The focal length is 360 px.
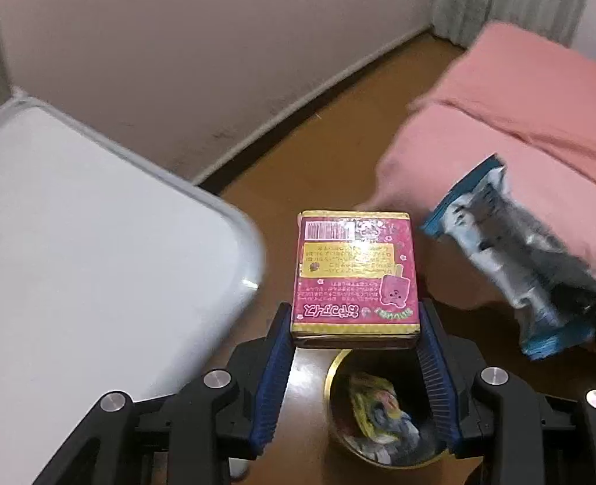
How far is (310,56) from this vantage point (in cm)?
127.7

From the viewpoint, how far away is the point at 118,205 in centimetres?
22.0

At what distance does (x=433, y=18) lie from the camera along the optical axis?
2.271m

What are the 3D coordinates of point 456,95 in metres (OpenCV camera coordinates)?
(0.416, -0.394, 0.828)

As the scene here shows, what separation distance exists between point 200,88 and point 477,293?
86.0cm

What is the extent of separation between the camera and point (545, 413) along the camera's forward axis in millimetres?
61

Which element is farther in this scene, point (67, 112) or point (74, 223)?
point (67, 112)

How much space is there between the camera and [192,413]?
0.070 meters

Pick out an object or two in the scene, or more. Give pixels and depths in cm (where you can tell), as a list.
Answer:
- gold-rimmed trash bin [345,371]
- pink snack box [354,275]: 12.3 cm

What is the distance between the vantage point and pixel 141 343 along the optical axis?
0.161 meters

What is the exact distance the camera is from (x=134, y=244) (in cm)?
19.9

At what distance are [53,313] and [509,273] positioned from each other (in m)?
0.303

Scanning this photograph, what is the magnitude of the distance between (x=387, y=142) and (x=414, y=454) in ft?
3.914

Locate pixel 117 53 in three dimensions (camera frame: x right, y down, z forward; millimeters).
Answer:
(-408, -392, 623)

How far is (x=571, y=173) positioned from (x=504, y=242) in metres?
0.671

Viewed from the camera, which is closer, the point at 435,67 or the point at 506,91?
the point at 506,91

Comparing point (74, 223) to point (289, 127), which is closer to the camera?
point (74, 223)

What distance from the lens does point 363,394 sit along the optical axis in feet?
2.200
